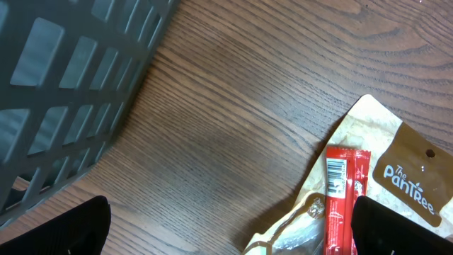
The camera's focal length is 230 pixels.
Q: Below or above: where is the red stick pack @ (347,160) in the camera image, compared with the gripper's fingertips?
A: Above
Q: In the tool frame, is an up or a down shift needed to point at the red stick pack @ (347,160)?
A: Down
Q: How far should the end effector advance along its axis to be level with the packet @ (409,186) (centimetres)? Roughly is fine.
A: ~8 centimetres
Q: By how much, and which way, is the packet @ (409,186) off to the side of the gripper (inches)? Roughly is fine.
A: Right by 6 inches
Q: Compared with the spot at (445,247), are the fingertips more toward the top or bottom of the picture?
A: Top
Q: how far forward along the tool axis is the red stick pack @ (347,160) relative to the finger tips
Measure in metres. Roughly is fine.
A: ~0.09 metres
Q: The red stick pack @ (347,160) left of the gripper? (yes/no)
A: No
